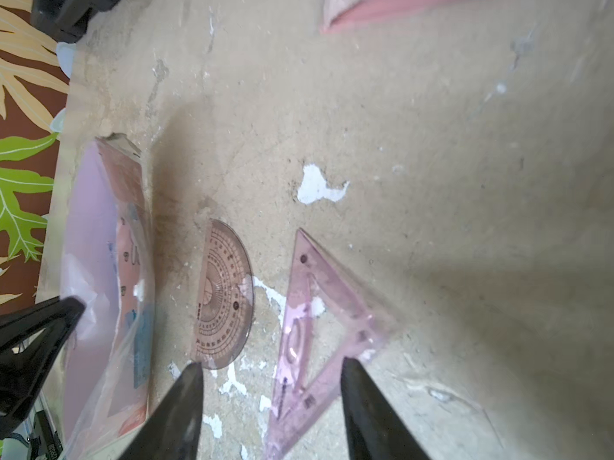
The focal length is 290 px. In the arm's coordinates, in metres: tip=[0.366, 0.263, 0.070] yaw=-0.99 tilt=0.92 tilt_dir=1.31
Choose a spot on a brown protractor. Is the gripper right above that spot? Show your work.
Brown protractor: pixel (226, 287)
Going straight down, the gripper lands at: (351, 344)
Gap right in the picture ≈ -0.089 m
Gap up in the picture ≈ 0.020 m
Picture right, in the arm's axes = (cos(yaw), sin(yaw)) = (cos(-0.99), sin(-0.99)) = (0.549, -0.836)
Picture up, in the arm's axes = (-sin(yaw), cos(yaw)) = (0.836, 0.549)
Move = gap right × picture right + gap up × picture up = -0.089 × (0.549, -0.836) + 0.020 × (0.836, 0.549) = (-0.032, 0.085) m
Goal = tip + move = (0.366, 0.263) + (-0.032, 0.085) = (0.334, 0.348) m
Length of the move = √((-0.032)² + 0.085²) = 0.091 m
Lined up (within 0.02 m)? 0.091 ≥ 0.02, so no
